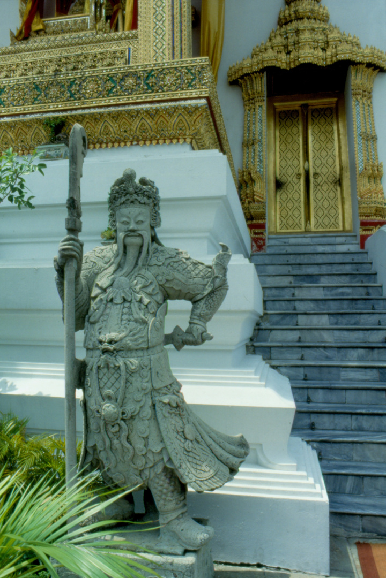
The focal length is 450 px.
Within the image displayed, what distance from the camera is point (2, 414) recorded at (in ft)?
8.43

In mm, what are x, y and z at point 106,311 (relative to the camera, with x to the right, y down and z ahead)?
(-363, 96, 1881)

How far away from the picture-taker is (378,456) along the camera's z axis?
3.05 meters

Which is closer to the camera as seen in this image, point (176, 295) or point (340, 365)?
point (176, 295)

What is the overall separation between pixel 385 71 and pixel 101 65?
509cm

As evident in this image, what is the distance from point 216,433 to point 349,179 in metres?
6.66

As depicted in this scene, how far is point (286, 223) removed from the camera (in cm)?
780

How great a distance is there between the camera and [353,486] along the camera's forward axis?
9.35ft

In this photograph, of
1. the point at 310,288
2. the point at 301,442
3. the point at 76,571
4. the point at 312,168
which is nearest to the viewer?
the point at 76,571

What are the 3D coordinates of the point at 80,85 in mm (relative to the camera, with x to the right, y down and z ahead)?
(-944, -1707, 3727)

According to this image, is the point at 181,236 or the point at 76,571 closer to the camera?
the point at 76,571

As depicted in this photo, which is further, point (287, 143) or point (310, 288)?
point (287, 143)

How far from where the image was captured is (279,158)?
26.0 ft

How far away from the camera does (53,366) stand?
8.92ft

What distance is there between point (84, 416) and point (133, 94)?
2.76 meters

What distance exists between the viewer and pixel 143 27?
421cm

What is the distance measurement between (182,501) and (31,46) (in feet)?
17.4

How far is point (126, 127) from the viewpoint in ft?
12.0

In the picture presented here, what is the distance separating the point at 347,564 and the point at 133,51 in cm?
449

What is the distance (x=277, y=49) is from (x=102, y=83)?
464cm

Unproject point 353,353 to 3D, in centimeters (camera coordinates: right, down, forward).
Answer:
(146, 59, 406)

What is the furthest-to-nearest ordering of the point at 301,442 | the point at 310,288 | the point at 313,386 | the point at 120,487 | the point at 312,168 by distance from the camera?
the point at 312,168 > the point at 310,288 > the point at 313,386 > the point at 301,442 > the point at 120,487

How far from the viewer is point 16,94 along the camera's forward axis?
3.84 meters
